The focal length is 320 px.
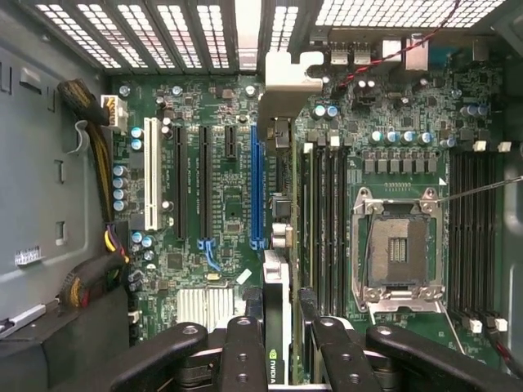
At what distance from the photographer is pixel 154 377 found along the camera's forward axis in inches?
3.32

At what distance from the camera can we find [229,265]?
0.261m

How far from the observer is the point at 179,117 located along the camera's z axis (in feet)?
0.841

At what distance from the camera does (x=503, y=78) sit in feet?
0.877

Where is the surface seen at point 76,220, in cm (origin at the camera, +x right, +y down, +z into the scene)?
(-12.5, 1.4, 21.7)

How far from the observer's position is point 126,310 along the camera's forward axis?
23.5 centimetres

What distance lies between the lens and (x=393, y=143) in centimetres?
26.4

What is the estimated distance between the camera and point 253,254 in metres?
0.262

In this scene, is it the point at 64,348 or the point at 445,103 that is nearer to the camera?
the point at 64,348

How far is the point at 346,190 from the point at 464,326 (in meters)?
0.155

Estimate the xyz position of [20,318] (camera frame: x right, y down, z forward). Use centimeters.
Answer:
(-12.1, 5.9, 16.0)

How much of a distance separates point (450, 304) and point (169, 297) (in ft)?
0.764

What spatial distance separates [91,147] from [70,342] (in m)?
0.135

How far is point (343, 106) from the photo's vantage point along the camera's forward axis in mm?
263

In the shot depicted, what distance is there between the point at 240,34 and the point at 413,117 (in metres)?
0.159

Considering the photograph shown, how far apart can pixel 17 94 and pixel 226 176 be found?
0.466 ft

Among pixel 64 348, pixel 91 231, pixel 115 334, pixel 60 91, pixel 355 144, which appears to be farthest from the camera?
pixel 355 144

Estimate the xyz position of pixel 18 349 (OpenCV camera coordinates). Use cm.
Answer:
(-10.5, 6.5, 13.8)

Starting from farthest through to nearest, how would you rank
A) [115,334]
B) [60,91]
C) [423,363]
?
1. [115,334]
2. [60,91]
3. [423,363]

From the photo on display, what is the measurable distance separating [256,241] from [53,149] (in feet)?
0.490

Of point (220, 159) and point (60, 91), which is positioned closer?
point (60, 91)

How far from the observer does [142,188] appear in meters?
0.258

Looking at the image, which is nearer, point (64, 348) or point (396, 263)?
point (64, 348)
